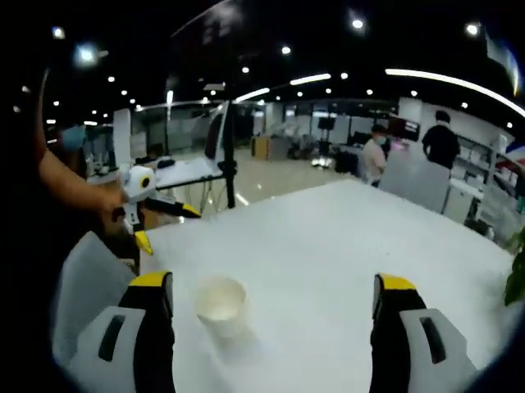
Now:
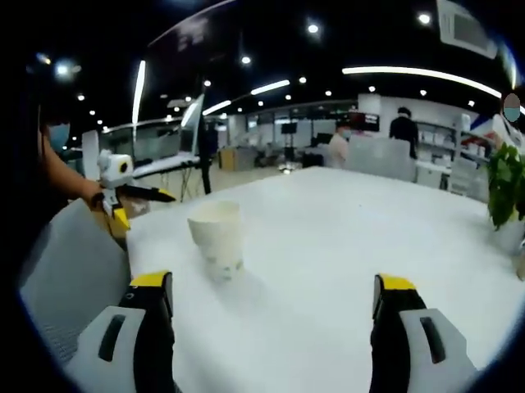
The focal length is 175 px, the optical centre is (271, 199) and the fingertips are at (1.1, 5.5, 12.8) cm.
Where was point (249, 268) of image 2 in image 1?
[256, 315]
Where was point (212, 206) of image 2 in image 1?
[218, 284]
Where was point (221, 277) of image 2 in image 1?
[226, 339]
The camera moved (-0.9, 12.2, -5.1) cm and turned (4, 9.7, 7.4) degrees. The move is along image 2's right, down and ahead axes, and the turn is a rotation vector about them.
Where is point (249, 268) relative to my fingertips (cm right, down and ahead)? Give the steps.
In image 1: (256, 315)
Lens distortion: too large to triangulate
Estimated depth ~ 26.8 cm
Right of the camera ~ -3.5 cm
Down from the camera ~ 11.4 cm
From the fingertips = (right, down, depth) - fingertips = (-3.5, 11.4, 26.8) - (1.1, 5.5, 12.8) = (-4.6, 5.9, 14.0) cm
Would the fingertips close on that exact spot? no
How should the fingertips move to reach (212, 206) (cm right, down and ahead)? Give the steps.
In image 1: (218, 284)
Lens distortion: too large to triangulate
Estimated depth ~ 24.2 cm
Right of the camera ~ -8.4 cm
Down from the camera ~ 1.1 cm
From the fingertips = (right, down, depth) - fingertips = (-8.4, 1.1, 24.2) - (1.1, 5.5, 12.8) = (-9.5, -4.4, 11.4) cm
Would the fingertips close on that exact spot? no
